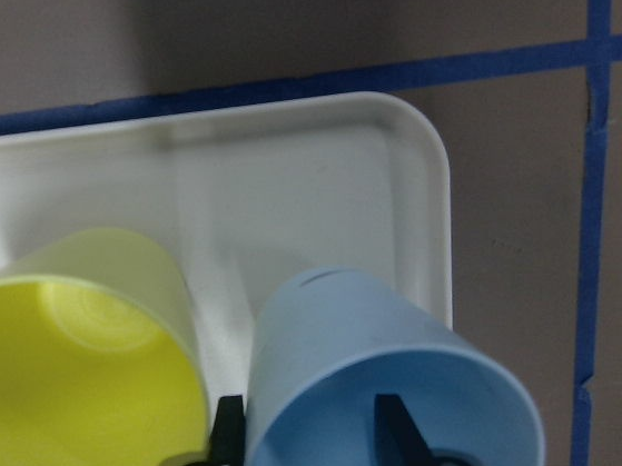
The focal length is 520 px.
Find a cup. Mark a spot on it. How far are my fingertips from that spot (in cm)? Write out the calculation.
Where the fingertips would meet: pixel (309, 425), depth ≈ 16.0 cm
Cup: pixel (338, 343), depth ≈ 14.0 cm
Forward = object depth − fingertip depth = 14.0 − 16.0 = -2.0 cm
Right of the fingertips ≈ 0.6 cm
Down from the fingertips ≈ -2.9 cm
Distance = √(forward² + right² + down²) = √((-2.0)² + 0.6² + (-2.9)²) = 3.6 cm
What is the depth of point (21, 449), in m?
0.153
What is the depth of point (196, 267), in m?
0.206
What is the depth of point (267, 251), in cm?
20.7
